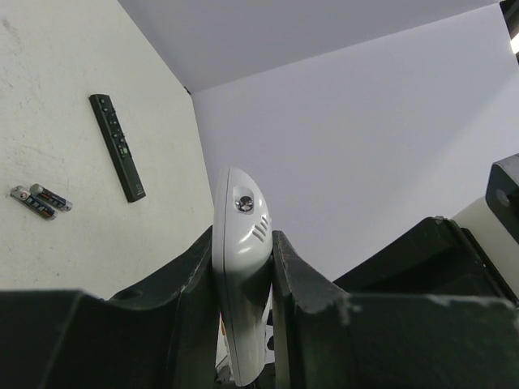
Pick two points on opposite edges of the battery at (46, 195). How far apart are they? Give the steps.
Actual size ≈ 4.1 cm
Endpoints: (30, 187), (71, 208)
Apparent size = √((71 - 30)² + (208 - 187)²) = 46 px
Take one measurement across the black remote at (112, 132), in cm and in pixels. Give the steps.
Actual size ≈ 14.9 cm
Endpoints: (98, 94), (137, 200)
Apparent size = √((137 - 98)² + (200 - 94)²) = 113 px
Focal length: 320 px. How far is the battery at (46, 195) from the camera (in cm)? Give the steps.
Distance from the camera = focal length × actual size / apparent size = 320 × 4.1 / 46 = 28.5 cm
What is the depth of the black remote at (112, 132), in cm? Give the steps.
Distance from the camera = focal length × actual size / apparent size = 320 × 14.9 / 113 = 42.2 cm
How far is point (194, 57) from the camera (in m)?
0.841
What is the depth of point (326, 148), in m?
0.897
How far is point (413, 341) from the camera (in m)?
0.030
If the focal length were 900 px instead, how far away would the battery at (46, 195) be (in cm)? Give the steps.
Distance from the camera = focal length × actual size / apparent size = 900 × 4.1 / 46 = 80.2 cm
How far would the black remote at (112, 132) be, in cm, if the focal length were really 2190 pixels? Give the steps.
Distance from the camera = focal length × actual size / apparent size = 2190 × 14.9 / 113 = 288.8 cm
